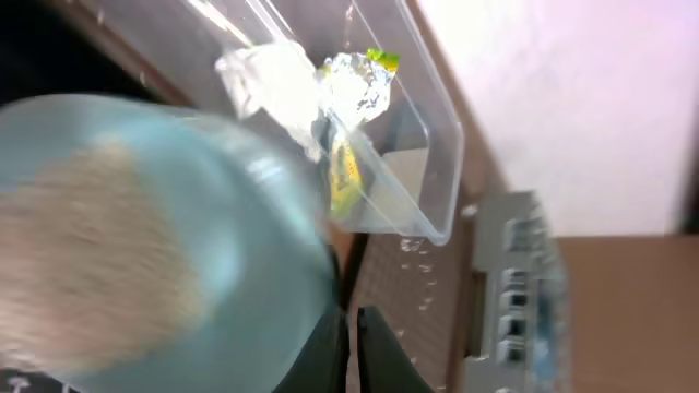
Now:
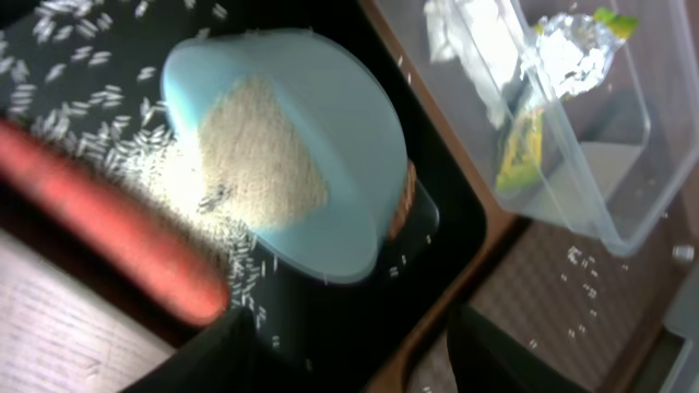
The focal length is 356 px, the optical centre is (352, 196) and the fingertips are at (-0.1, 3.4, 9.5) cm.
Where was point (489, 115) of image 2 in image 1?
[307, 152]
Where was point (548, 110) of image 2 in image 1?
[353, 139]
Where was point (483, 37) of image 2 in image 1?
[280, 84]
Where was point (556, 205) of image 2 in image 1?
[383, 217]
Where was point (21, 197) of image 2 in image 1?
out of view
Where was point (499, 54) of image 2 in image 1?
[299, 95]
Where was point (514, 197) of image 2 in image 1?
[348, 217]
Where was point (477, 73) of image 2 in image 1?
[285, 119]
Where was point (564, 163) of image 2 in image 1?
[377, 179]
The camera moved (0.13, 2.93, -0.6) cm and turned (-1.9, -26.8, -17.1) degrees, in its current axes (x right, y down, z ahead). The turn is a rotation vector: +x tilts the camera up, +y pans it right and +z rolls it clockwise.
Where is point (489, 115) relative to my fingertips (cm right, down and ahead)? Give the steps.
Match in image 1: (307, 152)
Lens distortion: small
With the camera's turn undone = (307, 152) rotated by (1.9, 26.8, 17.1) degrees = (495, 151)
Disparity in y = 151 - 115 = 36 px
Pixels from centre = 151 - 196 = -45 px
Depth = (focal length * move down - pixels from centre * move ahead) / disparity = (356 * 2.93 - (-45) * (-0.6)) / 36 = (1043.08 - 27) / 36 = 1016.08 / 36 = 28.2 cm
Right of the camera = (x - centre x) * depth / focal length = (489 - 352) * 28.2 / 356 = 10.9 cm
Down from the camera = (y - centre y) * depth / focal length = (115 - 196) * 28.2 / 356 = -6.4 cm
From the fingertips = (right, down, depth) - fingertips = (10.9, -6.4, 28.2) - (-0.1, 3.4, 9.5) = (11.0, -9.8, 18.7) cm
If I closed now, would that point be between the fingertips? no
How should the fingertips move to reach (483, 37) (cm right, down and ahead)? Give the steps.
Match in image 1: (280, 84)
Lens distortion: small
With the camera's turn undone = (280, 84) rotated by (1.9, 26.8, 17.1) degrees = (488, 75)
Disparity in y = 75 - 37 = 38 px
Pixels from centre = 75 - 196 = -121 px
Depth = (focal length * move down - pixels from centre * move ahead) / disparity = (356 * 2.93 - (-121) * (-0.6)) / 38 = (1043.08 - 72.6) / 38 = 970.48 / 38 = 25.5 cm
Right of the camera: about 9.4 cm
Down from the camera: about -11.5 cm
From the fingertips = (right, down, depth) - fingertips = (9.4, -11.5, 25.5) - (-0.1, 3.4, 9.5) = (9.5, -14.9, 16.0) cm
If I closed now, would that point be between the fingertips? no
